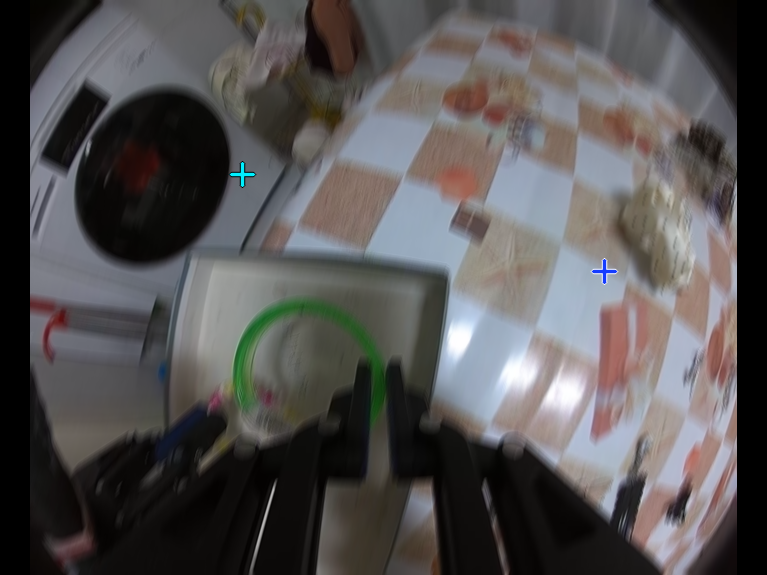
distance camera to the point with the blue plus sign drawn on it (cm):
14.4
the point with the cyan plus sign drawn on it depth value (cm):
75.6
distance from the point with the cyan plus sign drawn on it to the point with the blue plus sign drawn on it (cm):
95.3
